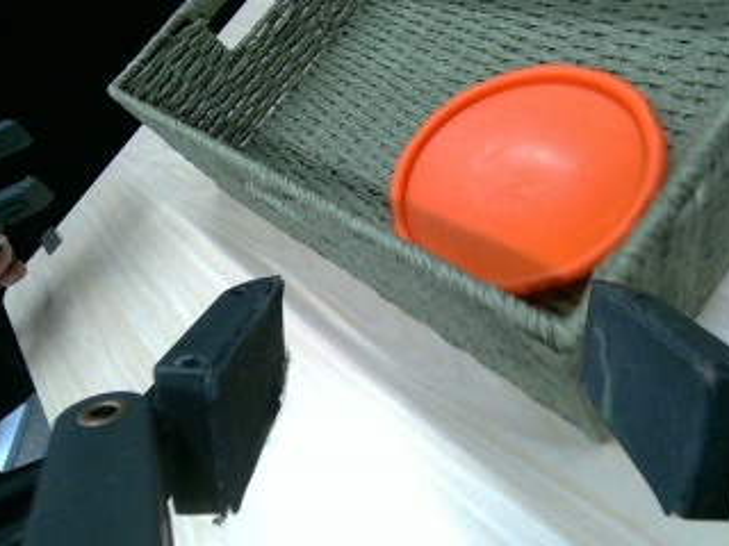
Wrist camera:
<question>Say whether the surface at column 668, row 226 sits closer to the lens than the surface at column 424, row 135 does. Return a boolean.</question>
<answer>true</answer>
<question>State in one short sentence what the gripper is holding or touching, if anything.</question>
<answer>The gripper is open and isn't holding anything.</answer>
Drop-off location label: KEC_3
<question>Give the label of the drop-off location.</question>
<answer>KEC_3</answer>
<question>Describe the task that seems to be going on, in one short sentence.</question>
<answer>The gripper seems to be placing an item into a container or picking one out of it.</answer>
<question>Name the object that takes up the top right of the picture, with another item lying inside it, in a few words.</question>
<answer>A grey-green woven basket</answer>
<question>Who's closer to the camera, the bowl seen at column 529, row 171 or the surface at column 634, row 278?</question>
<answer>surface at column 634, row 278</answer>
